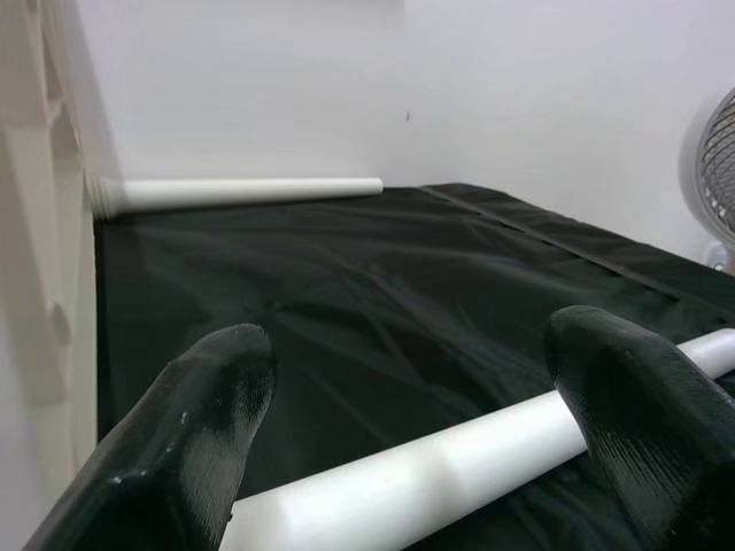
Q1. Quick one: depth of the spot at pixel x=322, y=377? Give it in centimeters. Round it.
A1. 27

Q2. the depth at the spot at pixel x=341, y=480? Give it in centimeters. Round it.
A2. 17

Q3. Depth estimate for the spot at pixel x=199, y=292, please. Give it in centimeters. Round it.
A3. 35

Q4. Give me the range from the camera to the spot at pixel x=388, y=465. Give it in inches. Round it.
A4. 7

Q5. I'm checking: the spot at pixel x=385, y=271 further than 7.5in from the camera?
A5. yes

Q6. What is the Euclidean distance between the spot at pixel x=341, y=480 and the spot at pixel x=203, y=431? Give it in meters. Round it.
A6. 0.12

